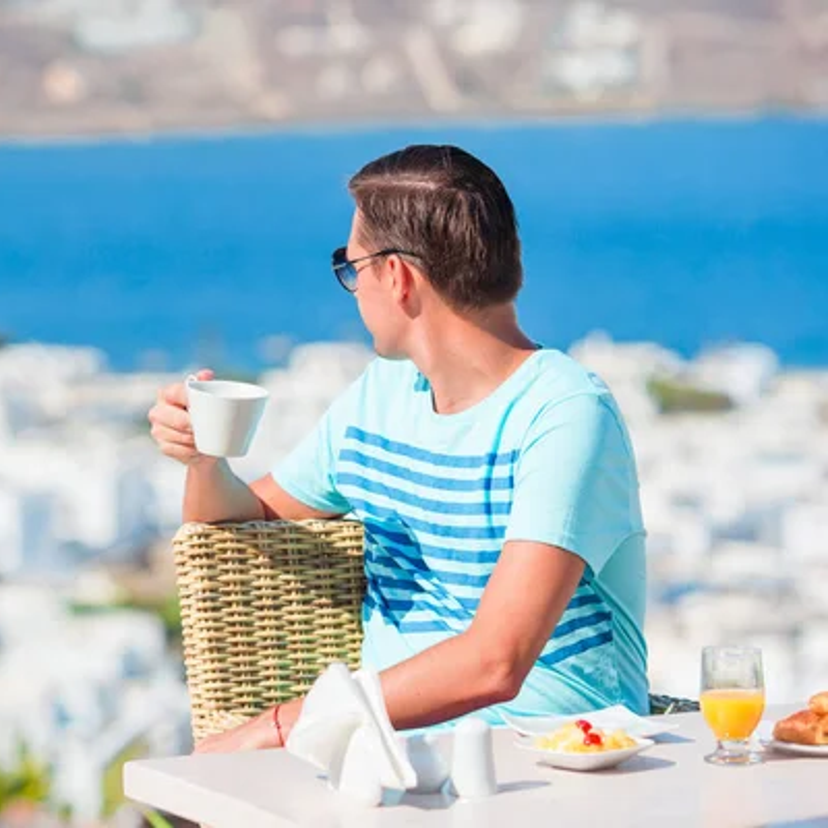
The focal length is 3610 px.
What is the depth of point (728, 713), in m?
3.659
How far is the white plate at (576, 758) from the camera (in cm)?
360.8
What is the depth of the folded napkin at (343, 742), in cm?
353.3
